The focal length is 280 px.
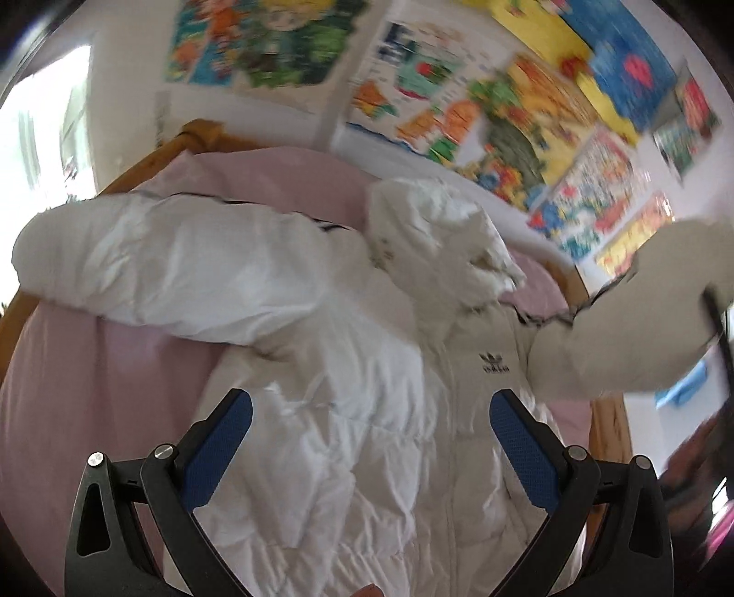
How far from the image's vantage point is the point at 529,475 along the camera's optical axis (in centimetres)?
7.0

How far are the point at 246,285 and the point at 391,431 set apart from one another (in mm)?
204

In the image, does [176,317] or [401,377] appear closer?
[176,317]

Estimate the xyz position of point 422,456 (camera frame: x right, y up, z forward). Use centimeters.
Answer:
(6.3, -16.6, 29.0)

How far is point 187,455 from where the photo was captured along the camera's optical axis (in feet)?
0.21

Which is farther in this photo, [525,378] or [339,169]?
[339,169]

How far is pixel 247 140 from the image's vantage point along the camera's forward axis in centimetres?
55.4

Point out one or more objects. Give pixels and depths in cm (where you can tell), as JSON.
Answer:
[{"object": "pink bed sheet", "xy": [69, 391]}, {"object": "white puffer jacket", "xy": [348, 413], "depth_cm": 25.7}]

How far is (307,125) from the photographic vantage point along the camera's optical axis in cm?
54.8

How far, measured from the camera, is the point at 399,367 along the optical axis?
0.31 metres

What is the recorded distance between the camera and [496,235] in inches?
20.43

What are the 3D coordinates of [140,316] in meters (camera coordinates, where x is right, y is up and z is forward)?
(-0.218, -0.005, 0.206)

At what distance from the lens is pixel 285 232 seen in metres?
0.27

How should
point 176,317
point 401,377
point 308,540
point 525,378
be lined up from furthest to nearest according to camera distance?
1. point 525,378
2. point 401,377
3. point 176,317
4. point 308,540

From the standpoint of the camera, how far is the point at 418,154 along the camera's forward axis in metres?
0.58

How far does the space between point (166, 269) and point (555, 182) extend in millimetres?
809

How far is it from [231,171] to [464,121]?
494 millimetres

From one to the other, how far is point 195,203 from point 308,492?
0.932 ft
